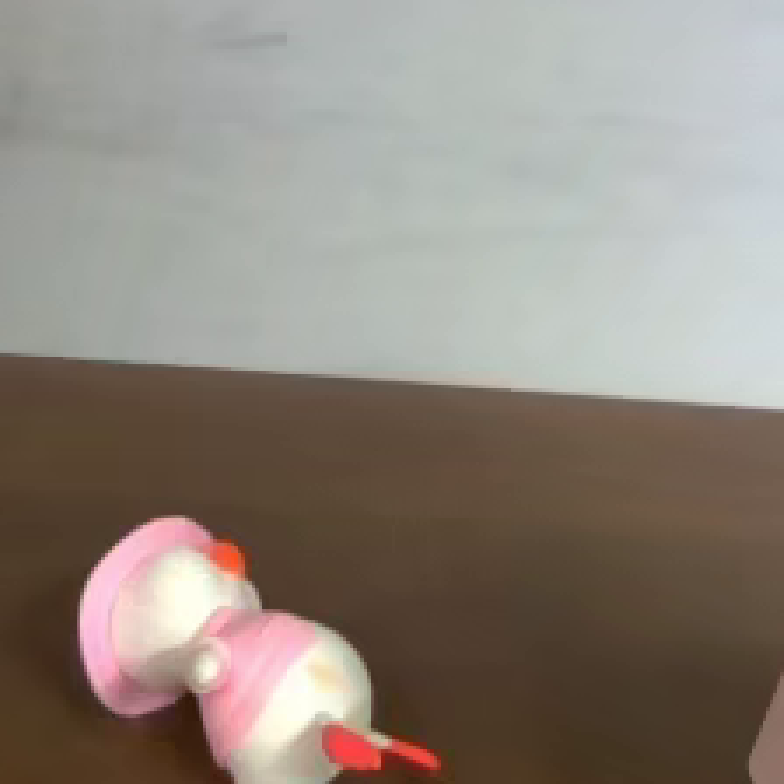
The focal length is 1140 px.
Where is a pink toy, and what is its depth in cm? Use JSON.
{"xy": [183, 631], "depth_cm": 35.0}
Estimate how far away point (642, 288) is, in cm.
59.6
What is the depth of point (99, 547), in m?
0.459
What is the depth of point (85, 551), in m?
0.455
